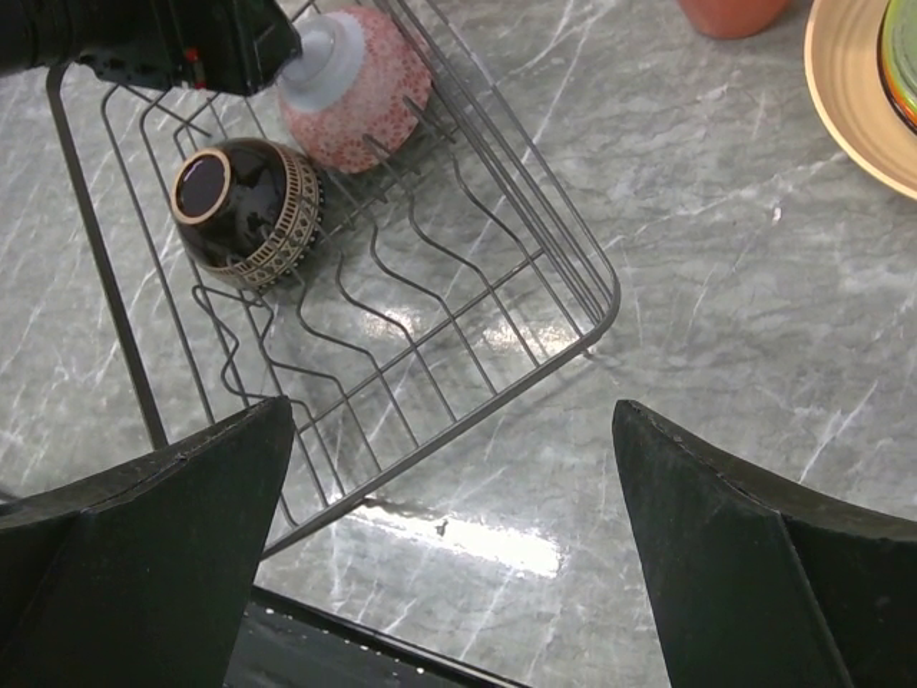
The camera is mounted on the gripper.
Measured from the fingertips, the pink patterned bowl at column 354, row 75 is 11.0 in away.
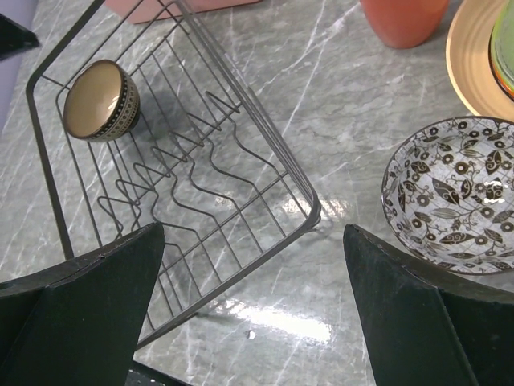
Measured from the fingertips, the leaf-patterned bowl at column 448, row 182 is 8.3 in away.
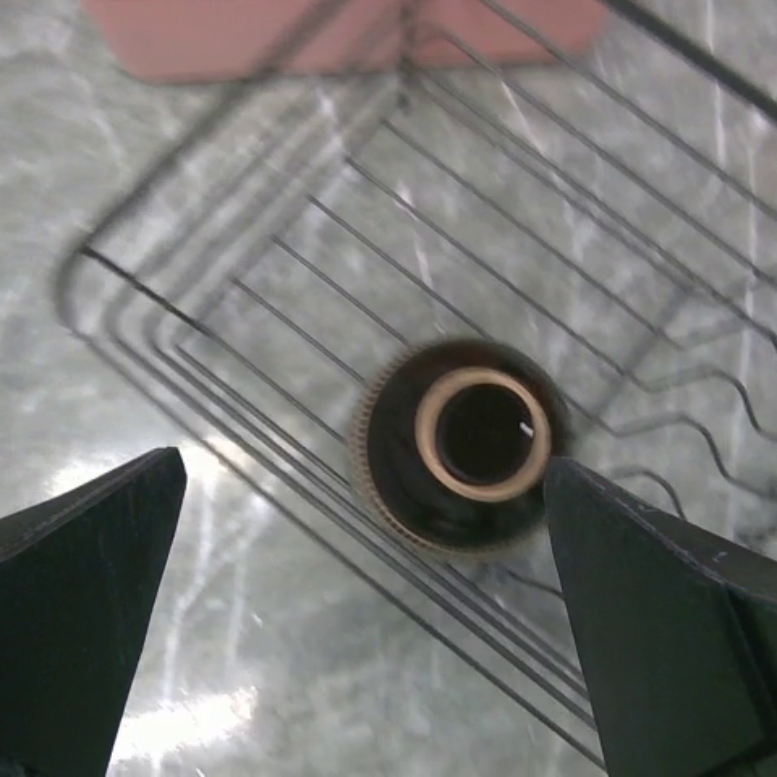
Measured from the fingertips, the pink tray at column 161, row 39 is 11.4 in away.
